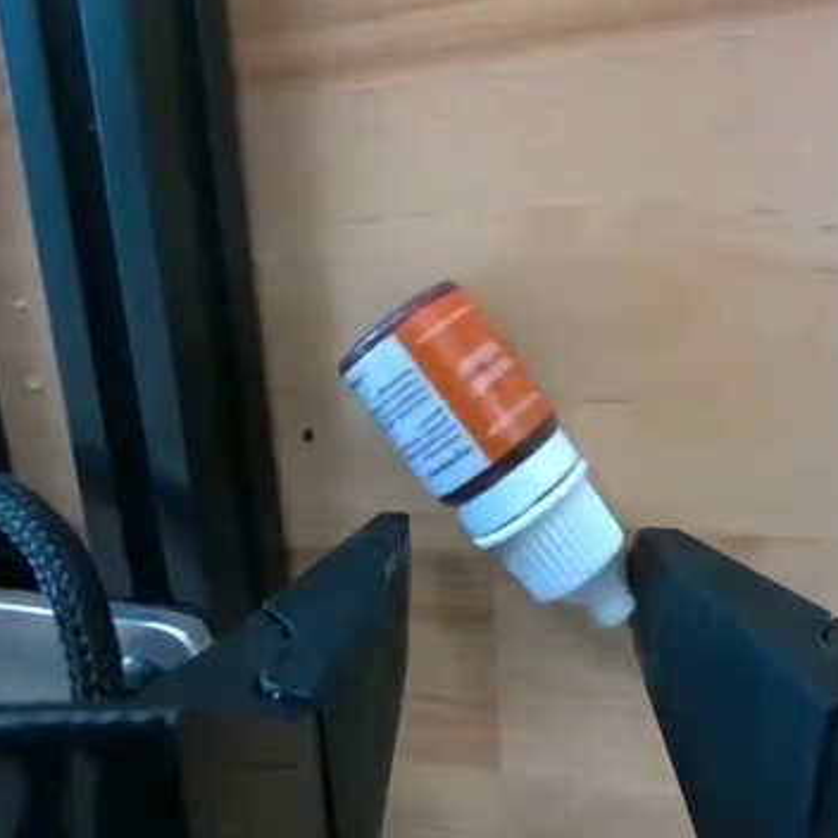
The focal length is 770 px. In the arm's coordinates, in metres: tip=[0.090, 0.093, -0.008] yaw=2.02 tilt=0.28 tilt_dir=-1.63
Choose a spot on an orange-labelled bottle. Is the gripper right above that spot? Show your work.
Orange-labelled bottle: pixel (474, 434)
Where the gripper would land: (527, 551)
Offset right in the image: about -0.005 m
Offset up in the image: about 0.020 m
Image right, in the arm's axes = (cos(yaw), sin(yaw)) = (cos(2.02), sin(2.02)) = (-0.434, 0.901)
Image up, in the arm's axes = (-sin(yaw), cos(yaw)) = (-0.901, -0.434)
Move = offset right * image right + offset up * image up = -0.005 * (-0.434, 0.901) + 0.020 * (-0.901, -0.434) = (-0.016, -0.013) m
Goal = tip + move = (0.090, 0.093) + (-0.016, -0.013) = (0.074, 0.080) m
Distance to move = sqrt((-0.016)^2 + (-0.013)^2) = 0.021 m
Lined up (within 0.02 m)? 0.021 >= 0.02, so no
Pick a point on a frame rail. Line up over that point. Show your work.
Frame rail: pixel (144, 294)
Where the gripper would land: (527, 551)
Offset right in the image: about -0.052 m
Offset up in the image: about 0.036 m
Image right, in the arm's axes = (cos(yaw), sin(yaw)) = (cos(2.02), sin(2.02)) = (-0.434, 0.901)
Image up, in the arm's axes = (-sin(yaw), cos(yaw)) = (-0.901, -0.434)
Move = offset right * image right + offset up * image up = -0.052 * (-0.434, 0.901) + 0.036 * (-0.901, -0.434) = (-0.010, -0.062) m
Goal = tip + move = (0.090, 0.093) + (-0.010, -0.062) = (0.080, 0.031) m
Distance to move = sqrt((-0.010)^2 + (-0.062)^2) = 0.063 m
Lined up to begin with (within 0.02 m)? 0.063 >= 0.02, so no
